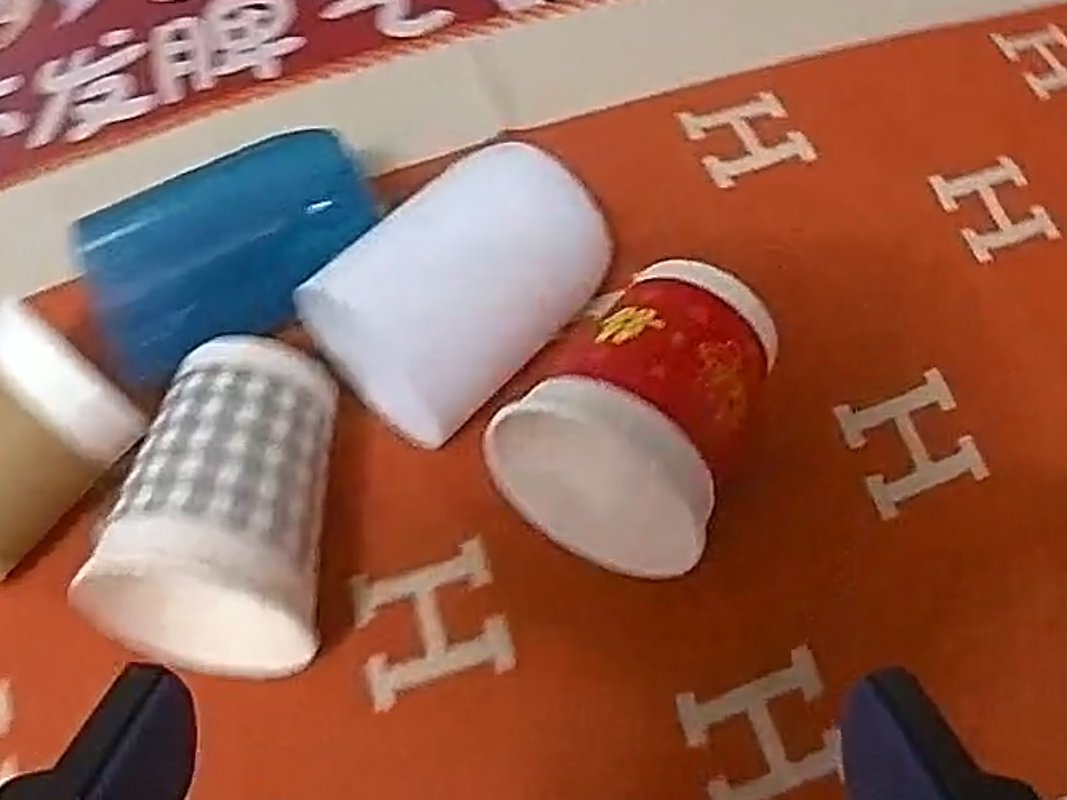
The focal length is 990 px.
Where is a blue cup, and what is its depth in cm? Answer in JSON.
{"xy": [217, 249], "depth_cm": 31.9}
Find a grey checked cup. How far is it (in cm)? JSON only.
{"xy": [217, 502], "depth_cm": 26.5}
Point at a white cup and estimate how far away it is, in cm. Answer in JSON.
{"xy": [463, 310], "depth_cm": 30.8}
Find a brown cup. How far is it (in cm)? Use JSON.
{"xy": [0, 441], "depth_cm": 28.9}
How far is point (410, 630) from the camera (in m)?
0.31
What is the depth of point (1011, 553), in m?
0.31
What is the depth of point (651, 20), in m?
0.44
